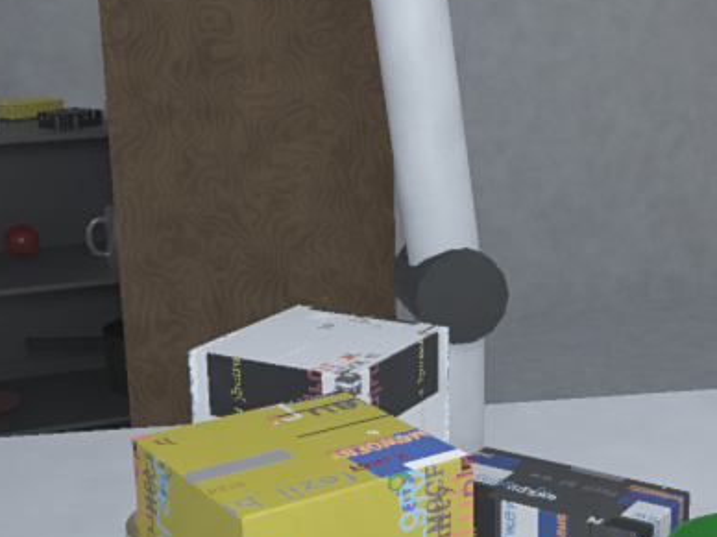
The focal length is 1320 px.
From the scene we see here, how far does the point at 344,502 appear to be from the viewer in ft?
1.176

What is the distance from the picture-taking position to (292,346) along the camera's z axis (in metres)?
0.510

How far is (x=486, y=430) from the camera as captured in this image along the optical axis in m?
1.015

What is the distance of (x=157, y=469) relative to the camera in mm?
388

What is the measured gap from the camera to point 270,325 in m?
0.538

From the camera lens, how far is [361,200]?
7.229ft

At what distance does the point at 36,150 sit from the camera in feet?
8.556

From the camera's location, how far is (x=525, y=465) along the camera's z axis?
0.756m
